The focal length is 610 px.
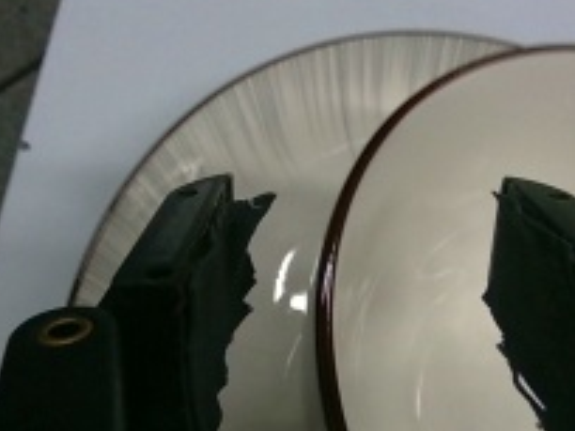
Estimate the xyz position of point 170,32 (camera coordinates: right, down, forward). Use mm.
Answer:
(-37, -58, 193)

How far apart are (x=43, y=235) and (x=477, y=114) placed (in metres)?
0.11

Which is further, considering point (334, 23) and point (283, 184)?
point (334, 23)

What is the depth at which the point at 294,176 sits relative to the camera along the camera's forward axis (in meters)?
0.16

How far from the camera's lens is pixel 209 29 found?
195 mm

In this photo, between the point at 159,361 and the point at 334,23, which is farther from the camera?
the point at 334,23

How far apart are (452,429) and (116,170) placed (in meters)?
0.11

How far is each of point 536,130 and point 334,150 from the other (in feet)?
0.20

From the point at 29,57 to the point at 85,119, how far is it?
84.1 cm

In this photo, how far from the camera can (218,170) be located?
5.92 inches

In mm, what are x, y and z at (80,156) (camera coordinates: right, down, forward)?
(-57, -16, 169)

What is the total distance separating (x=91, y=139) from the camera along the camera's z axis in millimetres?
172

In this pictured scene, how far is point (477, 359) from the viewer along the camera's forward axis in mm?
151

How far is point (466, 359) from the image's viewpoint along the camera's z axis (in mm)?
151

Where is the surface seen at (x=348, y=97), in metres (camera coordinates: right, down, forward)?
(0.016, -0.032, 0.164)

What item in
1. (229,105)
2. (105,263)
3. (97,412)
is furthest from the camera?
(229,105)

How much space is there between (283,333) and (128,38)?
10.4cm

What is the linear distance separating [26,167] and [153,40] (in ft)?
0.18

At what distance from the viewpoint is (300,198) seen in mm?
163

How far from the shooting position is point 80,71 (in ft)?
0.60

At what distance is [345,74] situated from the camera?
0.16m

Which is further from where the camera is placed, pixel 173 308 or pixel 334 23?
pixel 334 23

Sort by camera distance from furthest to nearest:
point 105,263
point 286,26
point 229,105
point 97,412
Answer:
point 286,26, point 229,105, point 105,263, point 97,412
